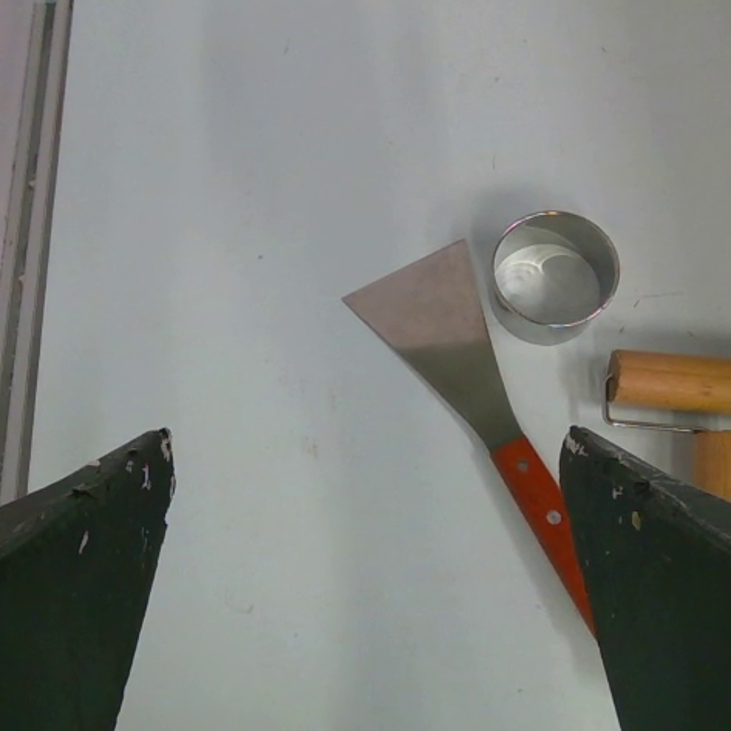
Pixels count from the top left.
If the wooden roller at (716, 388) is dragged toward the red handle at (537, 495), which side of the wooden roller at (716, 388) leads, left or right?
=> Left.
Moving the center of a region of interest from the red handle at (537, 495) over to the wooden roller at (716, 388), is the horizontal move to the right or left?
=> Right.
